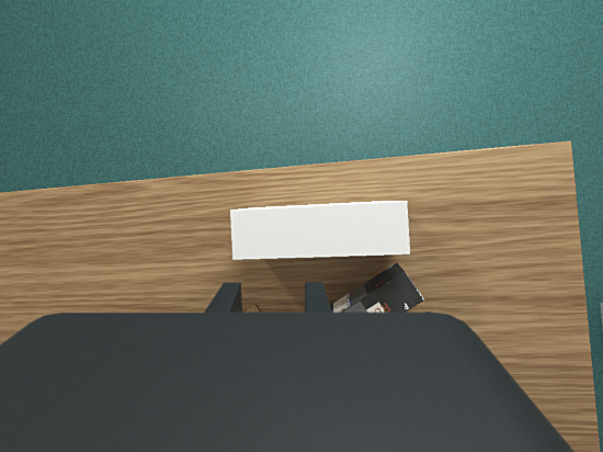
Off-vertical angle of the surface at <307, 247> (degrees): 90
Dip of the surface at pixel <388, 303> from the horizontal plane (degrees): 0
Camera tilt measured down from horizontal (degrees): 82
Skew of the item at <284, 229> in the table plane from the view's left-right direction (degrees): 3
